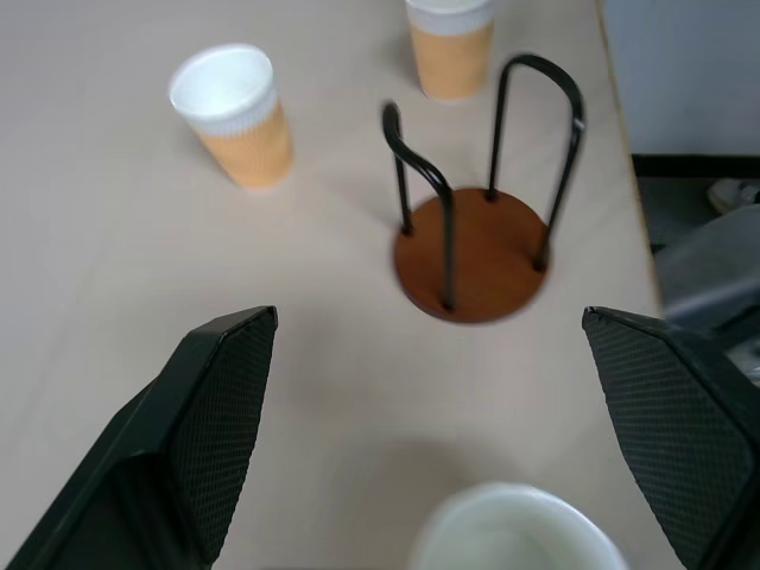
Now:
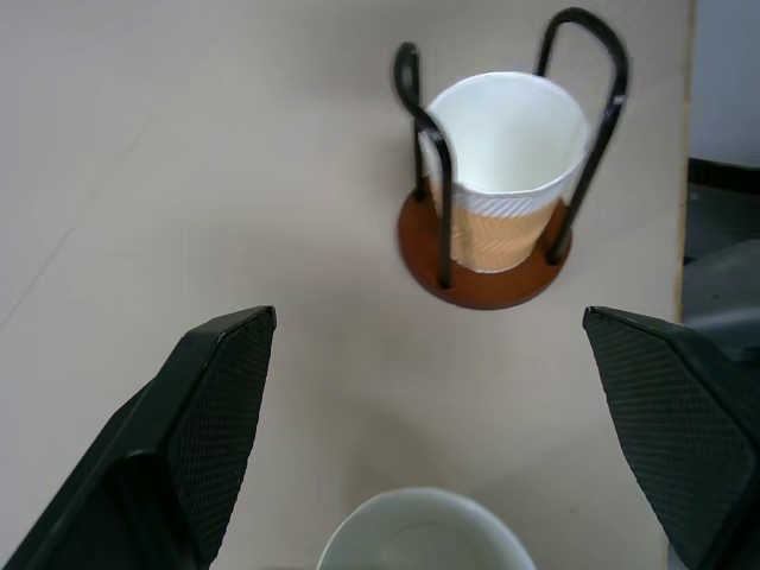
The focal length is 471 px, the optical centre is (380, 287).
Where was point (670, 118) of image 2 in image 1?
[610, 126]
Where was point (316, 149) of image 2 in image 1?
[299, 203]
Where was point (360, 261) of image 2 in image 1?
[361, 300]
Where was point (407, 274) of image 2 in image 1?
[408, 304]
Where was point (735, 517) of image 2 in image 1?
on the gripper
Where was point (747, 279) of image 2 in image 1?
[705, 255]
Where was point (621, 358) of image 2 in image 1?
on the gripper
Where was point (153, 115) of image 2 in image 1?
[136, 196]
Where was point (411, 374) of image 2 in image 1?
[431, 395]
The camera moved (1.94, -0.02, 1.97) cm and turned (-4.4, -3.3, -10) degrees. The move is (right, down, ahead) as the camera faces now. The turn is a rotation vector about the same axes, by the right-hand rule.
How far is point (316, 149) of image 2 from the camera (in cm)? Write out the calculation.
Same point in image 1: (299, 203)
Lens distortion: small
With the camera's turn undone = (299, 203) rotated by (4.4, 3.3, 10) degrees = (344, 155)
Disparity in x = 344 - 316 = 28 px
Pixels from centre = 344 - 380 = -36 px
Depth = (focal length × move right - pixels from centre × move ahead) / disparity = (471 × 1.94 - (-36) × 1.97) / 28 = (913.74 - (-70.92)) / 28 = 984.66 / 28 = 35.2 cm
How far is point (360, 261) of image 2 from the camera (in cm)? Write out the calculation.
Same point in image 1: (361, 300)
Lens distortion: small
With the camera's turn undone = (361, 300) rotated by (4.4, 3.3, 10) degrees = (389, 263)
Disparity in x = 389 - 360 = 29 px
Pixels from centre = 389 - 380 = 9 px
Depth = (focal length × move right - pixels from centre × move ahead) / disparity = (471 × 1.94 - 9 × 1.97) / 29 = (913.74 - 17.73) / 29 = 896.01 / 29 = 30.9 cm
